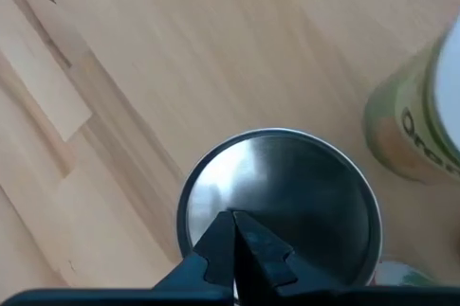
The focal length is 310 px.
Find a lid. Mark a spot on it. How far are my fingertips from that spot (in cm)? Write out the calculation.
Where the fingertips would meet: pixel (236, 223), depth ≈ 10.9 cm
Lid: pixel (276, 174), depth ≈ 12.6 cm
Forward = object depth - fingertip depth = 12.6 - 10.9 = 1.7 cm
Right of the fingertips ≈ 1.8 cm
Down from the fingertips ≈ -1.7 cm
Total distance = √(forward² + right² + down²) = √(1.7² + 1.8² + (-1.7)²) = 3.0 cm
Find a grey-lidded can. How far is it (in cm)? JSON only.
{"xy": [438, 113], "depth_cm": 8.6}
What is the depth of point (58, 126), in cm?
30.2
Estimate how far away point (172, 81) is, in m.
0.216
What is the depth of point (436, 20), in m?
0.169
